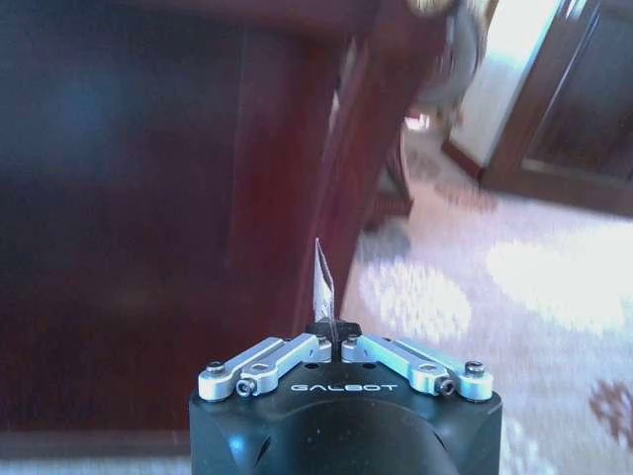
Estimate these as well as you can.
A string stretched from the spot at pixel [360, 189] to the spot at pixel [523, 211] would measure 5.1 feet.
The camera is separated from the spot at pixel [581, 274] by 4.5 feet.
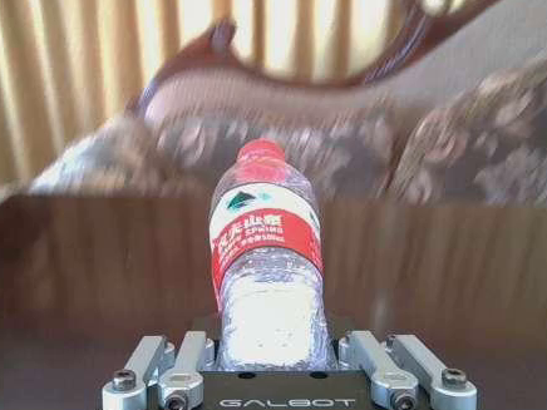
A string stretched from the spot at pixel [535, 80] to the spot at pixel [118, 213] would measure 4.1 feet.
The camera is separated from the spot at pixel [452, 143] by 4.5 feet.
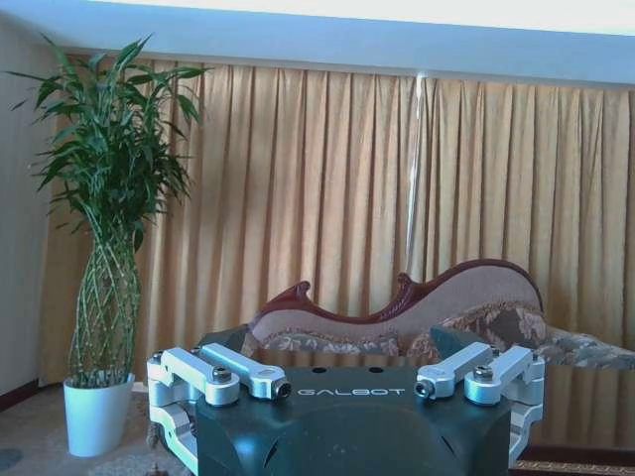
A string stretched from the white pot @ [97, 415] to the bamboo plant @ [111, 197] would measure 3.6 feet.
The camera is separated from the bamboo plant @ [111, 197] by 6.4 feet.
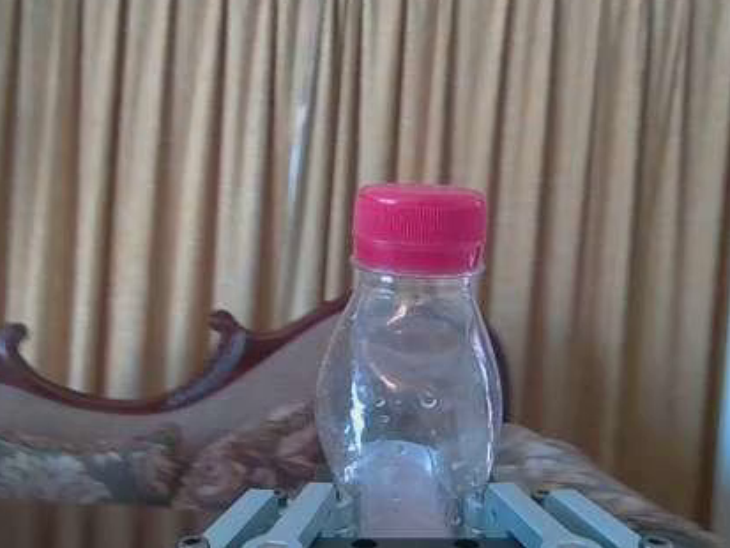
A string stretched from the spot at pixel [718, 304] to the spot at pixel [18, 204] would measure 8.2 feet.
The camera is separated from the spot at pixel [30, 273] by 7.8 feet.
